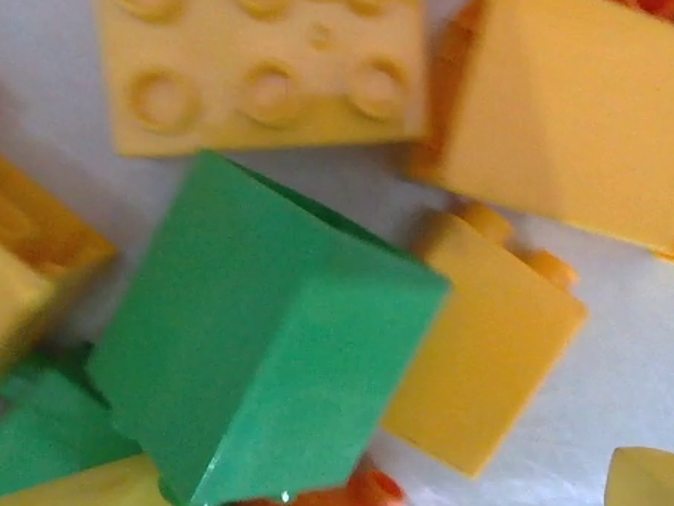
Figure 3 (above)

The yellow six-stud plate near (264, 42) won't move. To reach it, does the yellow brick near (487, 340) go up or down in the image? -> up
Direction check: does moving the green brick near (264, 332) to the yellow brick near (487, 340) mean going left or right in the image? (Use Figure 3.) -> right
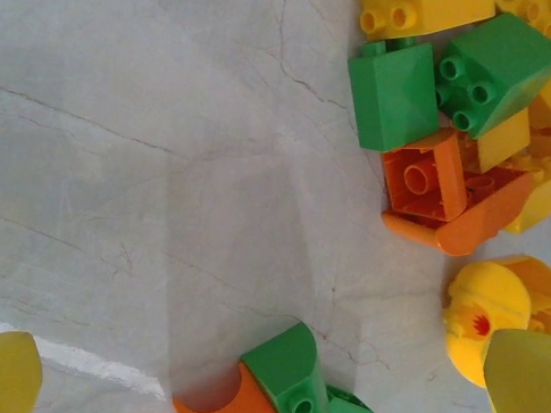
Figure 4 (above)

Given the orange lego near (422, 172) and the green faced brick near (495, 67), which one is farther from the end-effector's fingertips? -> green faced brick
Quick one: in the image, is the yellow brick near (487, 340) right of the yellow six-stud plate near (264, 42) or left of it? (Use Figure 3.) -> right
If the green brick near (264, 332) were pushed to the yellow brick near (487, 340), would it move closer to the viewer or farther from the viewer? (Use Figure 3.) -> farther
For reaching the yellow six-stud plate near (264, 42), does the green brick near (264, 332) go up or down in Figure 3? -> up
